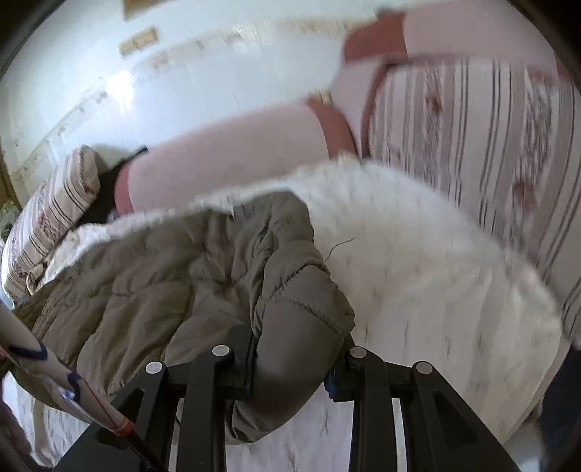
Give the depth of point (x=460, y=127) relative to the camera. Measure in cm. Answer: Looking through the camera, point (x=460, y=127) is about 28.1cm away.
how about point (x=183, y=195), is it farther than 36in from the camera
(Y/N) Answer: N
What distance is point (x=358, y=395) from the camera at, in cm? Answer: Point (x=358, y=395) has a depth from the camera of 6.1cm.
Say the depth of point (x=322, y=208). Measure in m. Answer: Point (x=322, y=208) has a depth from the camera of 0.442m.
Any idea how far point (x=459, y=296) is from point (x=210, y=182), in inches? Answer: Point (x=459, y=296) and point (x=210, y=182) sit about 24.5in from each other.
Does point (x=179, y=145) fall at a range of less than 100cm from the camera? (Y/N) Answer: Y
